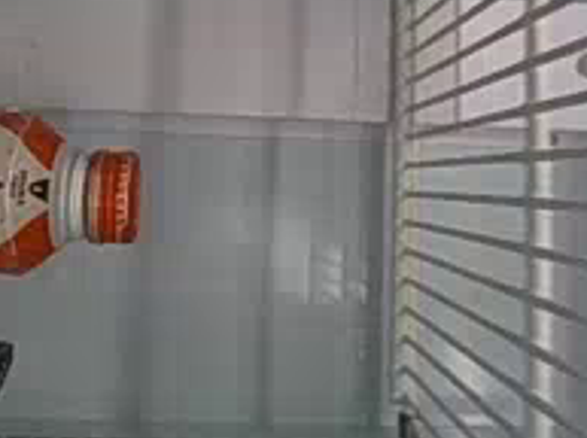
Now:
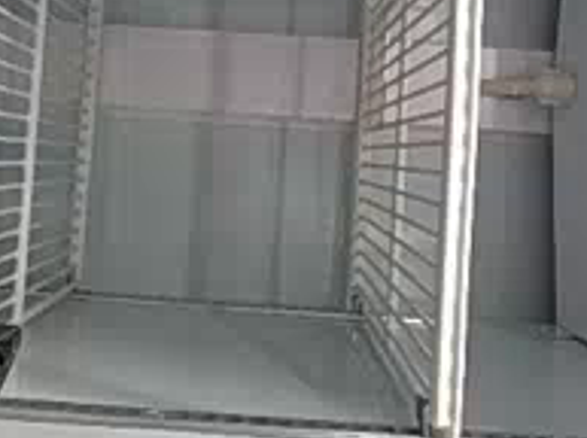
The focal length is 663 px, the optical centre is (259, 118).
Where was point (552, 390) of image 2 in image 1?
out of view
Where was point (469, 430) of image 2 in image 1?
out of view
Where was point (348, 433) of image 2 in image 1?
out of view
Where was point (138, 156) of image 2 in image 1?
hidden
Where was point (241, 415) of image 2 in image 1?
out of view
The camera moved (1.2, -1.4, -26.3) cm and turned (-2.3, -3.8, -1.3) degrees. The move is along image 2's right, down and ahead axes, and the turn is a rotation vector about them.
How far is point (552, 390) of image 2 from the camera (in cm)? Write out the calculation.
In image 1: out of view, so can't triangulate
Estimated depth ≈ 46.0 cm
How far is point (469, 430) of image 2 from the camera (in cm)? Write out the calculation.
In image 1: out of view, so can't triangulate
Estimated depth ≈ 37.3 cm
